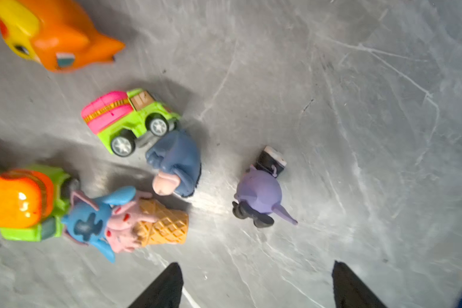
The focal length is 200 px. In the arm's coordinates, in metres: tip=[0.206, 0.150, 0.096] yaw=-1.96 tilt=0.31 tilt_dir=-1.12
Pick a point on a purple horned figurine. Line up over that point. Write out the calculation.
Purple horned figurine: at (258, 195)
Going straight down, the gripper lands at: (243, 217)
Gap right in the picture ≈ 0.011 m
Gap up in the picture ≈ 0.014 m
Picture right, in the arm's axes = (cos(yaw), sin(yaw)) = (cos(-1.96), sin(-1.96)) = (-0.379, -0.925)
Picture up, in the arm's axes = (-sin(yaw), cos(yaw)) = (0.925, -0.379)
Move = gap right × picture right + gap up × picture up = 0.011 × (-0.379, -0.925) + 0.014 × (0.925, -0.379) = (0.009, -0.015) m
Goal = tip + move = (0.206, 0.150) + (0.009, -0.015) = (0.215, 0.135) m
Distance to move = √(0.009² + (-0.015)²) = 0.017 m
Lined up already (within 0.02 m)? 0.017 < 0.02, so yes
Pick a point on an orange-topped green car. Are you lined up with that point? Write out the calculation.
Orange-topped green car: at (26, 195)
Going straight down, the gripper lands at: (243, 217)
Gap right in the picture ≈ -0.125 m
Gap up in the picture ≈ 0.025 m
Picture right, in the arm's axes = (cos(yaw), sin(yaw)) = (cos(-1.96), sin(-1.96)) = (-0.379, -0.925)
Picture up, in the arm's axes = (-sin(yaw), cos(yaw)) = (0.925, -0.379)
Move = gap right × picture right + gap up × picture up = -0.125 × (-0.379, -0.925) + 0.025 × (0.925, -0.379) = (0.071, 0.106) m
Goal = tip + move = (0.206, 0.150) + (0.071, 0.106) = (0.277, 0.256) m
Distance to move = √(0.071² + 0.106²) = 0.128 m
Lined up (within 0.02 m)? 0.128 ≥ 0.02, so no
